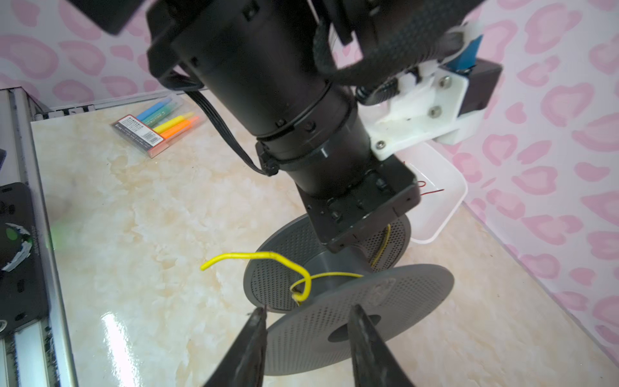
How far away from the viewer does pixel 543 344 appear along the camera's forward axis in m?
0.391

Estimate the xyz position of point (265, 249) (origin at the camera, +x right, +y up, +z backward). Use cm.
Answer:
(-3.7, -4.5, -19.0)

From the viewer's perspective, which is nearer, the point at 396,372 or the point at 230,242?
the point at 396,372

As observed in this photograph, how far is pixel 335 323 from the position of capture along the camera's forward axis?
176 mm

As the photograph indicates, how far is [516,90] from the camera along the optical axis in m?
0.411

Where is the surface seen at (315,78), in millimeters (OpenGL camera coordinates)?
(3, 47, -93)

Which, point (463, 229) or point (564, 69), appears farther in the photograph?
point (463, 229)

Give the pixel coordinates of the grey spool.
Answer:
(352,302)

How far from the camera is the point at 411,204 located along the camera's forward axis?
0.128 metres

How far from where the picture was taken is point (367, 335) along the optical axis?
7.4 cm

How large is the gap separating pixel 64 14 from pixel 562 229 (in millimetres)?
994

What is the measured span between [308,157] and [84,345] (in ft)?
1.155

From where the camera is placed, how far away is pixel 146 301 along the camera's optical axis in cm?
28.9

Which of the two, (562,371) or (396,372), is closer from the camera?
(396,372)

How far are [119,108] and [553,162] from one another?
84.7 cm

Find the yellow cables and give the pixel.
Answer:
[274,255]

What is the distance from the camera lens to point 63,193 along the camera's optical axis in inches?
13.08

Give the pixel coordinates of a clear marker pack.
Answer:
(157,128)

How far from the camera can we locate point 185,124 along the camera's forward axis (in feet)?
1.435

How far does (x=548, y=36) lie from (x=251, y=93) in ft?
1.797
